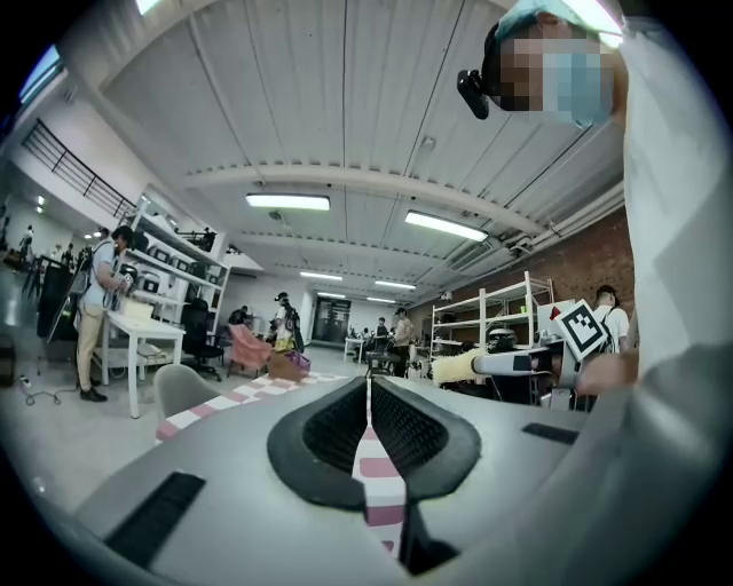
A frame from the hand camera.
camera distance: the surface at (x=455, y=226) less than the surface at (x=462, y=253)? yep
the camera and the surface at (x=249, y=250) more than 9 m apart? nope
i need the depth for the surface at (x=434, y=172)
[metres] Looks like 1.73 m.
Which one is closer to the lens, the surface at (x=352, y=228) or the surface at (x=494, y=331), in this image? That's the surface at (x=494, y=331).
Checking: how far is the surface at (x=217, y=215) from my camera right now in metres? The camera is 2.71 m from the surface at (x=217, y=215).
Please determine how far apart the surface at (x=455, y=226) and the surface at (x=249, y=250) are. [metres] Around 4.81 m.
